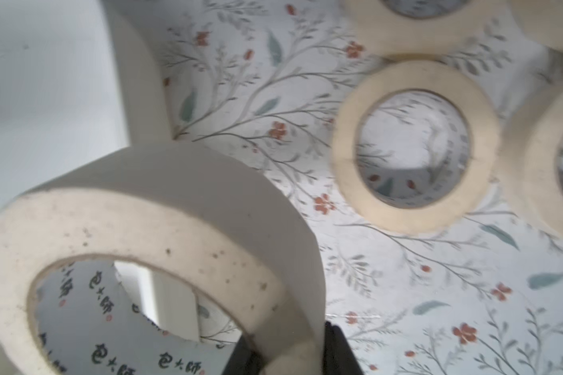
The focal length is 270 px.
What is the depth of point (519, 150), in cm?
19.2
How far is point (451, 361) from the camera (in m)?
0.245
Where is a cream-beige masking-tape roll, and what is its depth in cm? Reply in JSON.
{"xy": [428, 77], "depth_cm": 18.9}
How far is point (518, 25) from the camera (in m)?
0.207
